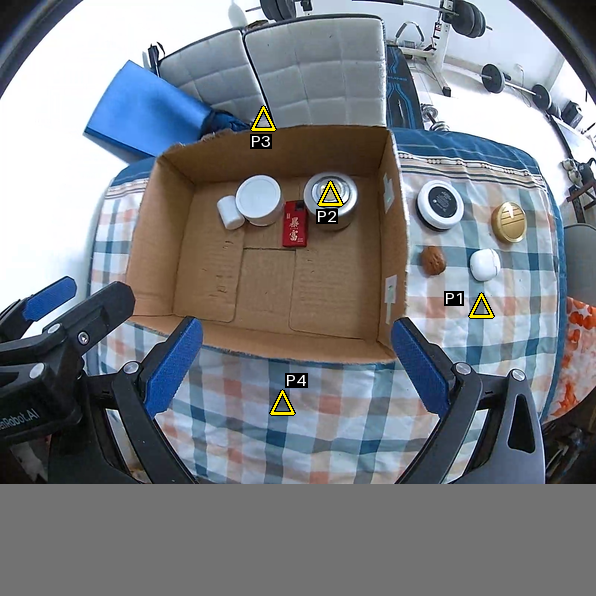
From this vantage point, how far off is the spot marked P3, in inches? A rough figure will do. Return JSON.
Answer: {"value_in": 31}
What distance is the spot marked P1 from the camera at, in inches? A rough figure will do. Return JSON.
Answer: {"value_in": 10}
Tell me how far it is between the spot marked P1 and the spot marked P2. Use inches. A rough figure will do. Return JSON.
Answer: {"value_in": 11}
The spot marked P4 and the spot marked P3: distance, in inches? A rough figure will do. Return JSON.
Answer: {"value_in": 35}
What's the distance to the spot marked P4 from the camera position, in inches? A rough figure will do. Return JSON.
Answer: {"value_in": 11}
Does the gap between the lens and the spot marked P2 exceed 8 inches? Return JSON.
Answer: {"value": true}
